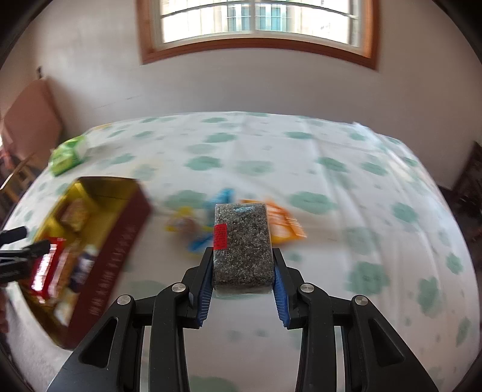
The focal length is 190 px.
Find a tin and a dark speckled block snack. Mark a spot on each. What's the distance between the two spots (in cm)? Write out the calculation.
Tin: at (114, 241), depth ≈ 17.0 cm
Dark speckled block snack: at (241, 244), depth ≈ 10.8 cm
Offset in the image plane ≈ 14.3 cm
Depth offset = 17.0 - 10.8 = 6.2 cm
Total distance = √(offset in the image plane² + depth offset²) = √(14.3² + 6.2²) = 15.6 cm
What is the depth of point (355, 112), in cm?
92.3
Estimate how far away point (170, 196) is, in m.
0.266
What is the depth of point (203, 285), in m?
0.082
